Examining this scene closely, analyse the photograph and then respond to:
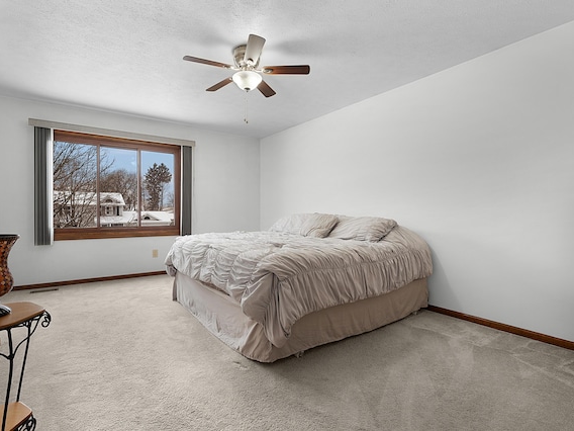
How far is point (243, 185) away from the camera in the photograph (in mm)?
5790

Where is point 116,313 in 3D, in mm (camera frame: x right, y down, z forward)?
(-1737, 992, 3023)

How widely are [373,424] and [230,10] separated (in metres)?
2.72

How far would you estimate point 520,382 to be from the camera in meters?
1.95

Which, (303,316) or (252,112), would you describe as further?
(252,112)

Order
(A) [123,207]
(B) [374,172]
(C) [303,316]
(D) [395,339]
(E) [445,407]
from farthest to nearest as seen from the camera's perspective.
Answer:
(A) [123,207] → (B) [374,172] → (D) [395,339] → (C) [303,316] → (E) [445,407]

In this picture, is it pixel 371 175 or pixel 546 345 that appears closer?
pixel 546 345

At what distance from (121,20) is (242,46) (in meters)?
0.94

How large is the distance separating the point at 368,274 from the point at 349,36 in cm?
198

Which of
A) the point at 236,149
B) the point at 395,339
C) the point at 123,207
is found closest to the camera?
the point at 395,339

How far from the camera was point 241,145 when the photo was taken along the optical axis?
18.8 ft

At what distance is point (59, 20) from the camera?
225 cm

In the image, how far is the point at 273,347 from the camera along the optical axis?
2041 millimetres

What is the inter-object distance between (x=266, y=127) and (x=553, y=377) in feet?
15.1

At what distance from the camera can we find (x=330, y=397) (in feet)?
5.67

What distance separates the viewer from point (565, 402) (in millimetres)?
1762

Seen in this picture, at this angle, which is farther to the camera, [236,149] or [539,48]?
[236,149]

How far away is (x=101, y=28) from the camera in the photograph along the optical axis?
2.36 meters

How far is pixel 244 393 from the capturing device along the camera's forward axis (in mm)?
1754

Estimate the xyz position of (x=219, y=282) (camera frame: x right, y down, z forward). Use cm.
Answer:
(-55, 54, 244)

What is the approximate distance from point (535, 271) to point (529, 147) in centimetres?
103

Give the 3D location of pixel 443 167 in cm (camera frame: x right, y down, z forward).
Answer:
(159, -49, 321)

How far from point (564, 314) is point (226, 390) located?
8.55ft
